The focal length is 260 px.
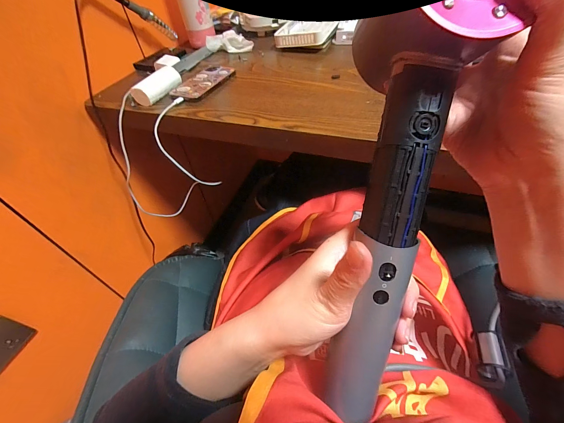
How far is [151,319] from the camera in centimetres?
40.2

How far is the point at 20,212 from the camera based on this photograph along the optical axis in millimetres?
434

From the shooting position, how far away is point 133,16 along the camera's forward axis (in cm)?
55.9

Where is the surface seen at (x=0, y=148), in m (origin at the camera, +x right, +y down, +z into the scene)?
(-0.426, -0.096, 0.398)

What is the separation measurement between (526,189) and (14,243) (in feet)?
2.537

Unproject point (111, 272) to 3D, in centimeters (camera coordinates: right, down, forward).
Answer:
(-43.0, 15.4, 66.6)

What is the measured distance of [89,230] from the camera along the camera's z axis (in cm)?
58.2

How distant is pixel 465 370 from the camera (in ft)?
0.875

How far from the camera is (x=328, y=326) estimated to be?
0.509 ft

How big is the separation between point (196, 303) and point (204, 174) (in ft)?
1.831

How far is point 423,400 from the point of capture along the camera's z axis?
208mm

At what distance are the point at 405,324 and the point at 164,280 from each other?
414mm

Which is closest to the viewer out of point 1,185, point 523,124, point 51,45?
point 523,124

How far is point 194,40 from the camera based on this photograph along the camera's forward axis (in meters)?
0.645

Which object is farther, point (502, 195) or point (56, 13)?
point (56, 13)

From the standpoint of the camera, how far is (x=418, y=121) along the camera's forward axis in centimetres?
14.3

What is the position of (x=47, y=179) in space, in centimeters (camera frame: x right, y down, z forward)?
(-41.9, -5.7, 47.1)

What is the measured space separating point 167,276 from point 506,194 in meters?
0.482

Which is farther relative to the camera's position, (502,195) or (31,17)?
(31,17)

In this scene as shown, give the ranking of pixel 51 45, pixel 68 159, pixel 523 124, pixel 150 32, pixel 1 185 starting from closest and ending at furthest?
pixel 523 124
pixel 1 185
pixel 51 45
pixel 68 159
pixel 150 32

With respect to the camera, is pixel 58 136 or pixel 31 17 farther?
pixel 58 136

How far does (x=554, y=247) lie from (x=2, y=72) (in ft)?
2.172

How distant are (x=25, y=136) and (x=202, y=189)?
52.3 centimetres
